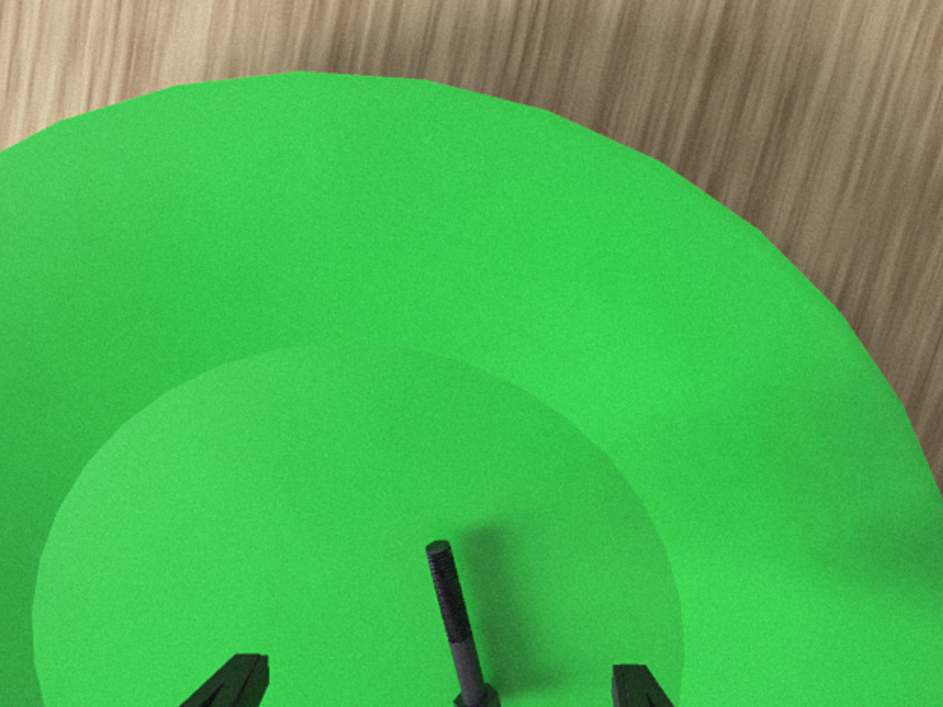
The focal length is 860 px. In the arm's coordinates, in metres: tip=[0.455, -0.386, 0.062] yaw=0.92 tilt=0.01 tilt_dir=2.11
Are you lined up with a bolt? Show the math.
Bolt: pixel (459, 629)
Where the gripper would land: (451, 597)
Gap right in the picture: about 0.002 m
Gap up in the picture: about -0.007 m
Picture right, in the arm's axes = (cos(yaw), sin(yaw)) = (cos(0.92), sin(0.92)) = (0.606, 0.796)
Picture up, in the arm's axes = (-sin(yaw), cos(yaw)) = (-0.796, 0.606)
Move = gap right * picture right + gap up * picture up = 0.002 * (0.606, 0.796) + (-0.007) * (-0.796, 0.606) = (0.007, -0.003) m
New position = tip + move = (0.455, -0.386) + (0.007, -0.003) = (0.462, -0.389) m
Length of the move = sqrt(0.007^2 + (-0.003)^2) = 0.008 m
Lined up (within 0.02 m)? 0.008 < 0.02, so yes
